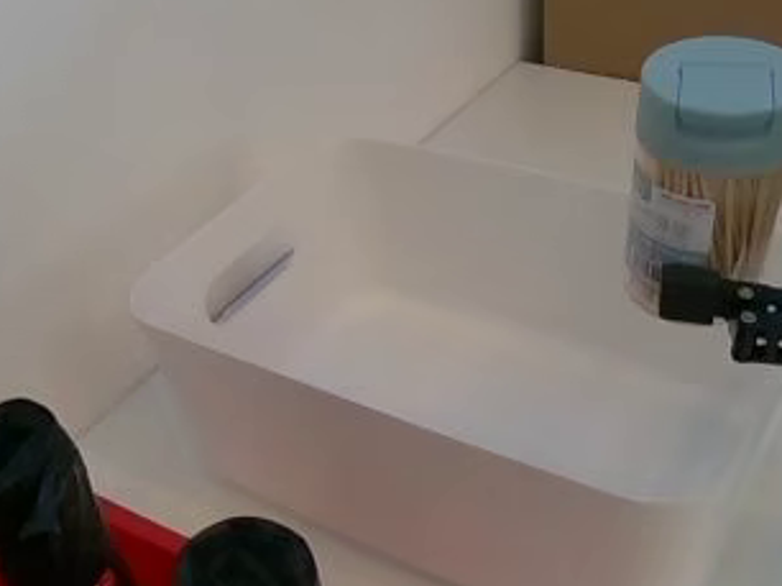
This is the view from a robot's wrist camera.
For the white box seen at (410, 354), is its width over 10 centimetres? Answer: yes
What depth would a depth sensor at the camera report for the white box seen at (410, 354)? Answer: 61.7 centimetres
